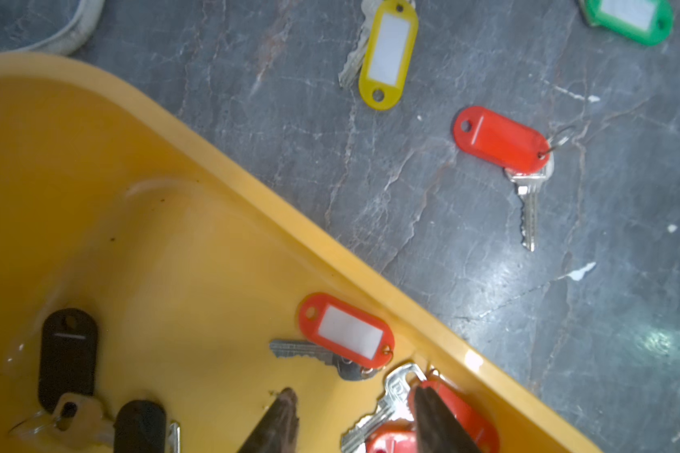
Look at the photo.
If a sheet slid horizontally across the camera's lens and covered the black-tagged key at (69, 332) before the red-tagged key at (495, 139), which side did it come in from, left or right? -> Left
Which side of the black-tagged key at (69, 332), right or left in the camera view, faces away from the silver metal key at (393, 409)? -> Left
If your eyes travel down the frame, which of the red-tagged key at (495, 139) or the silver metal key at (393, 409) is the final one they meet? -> The silver metal key
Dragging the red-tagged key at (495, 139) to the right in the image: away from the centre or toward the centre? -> Away from the centre
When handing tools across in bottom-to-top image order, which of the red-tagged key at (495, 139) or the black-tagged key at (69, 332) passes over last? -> The red-tagged key
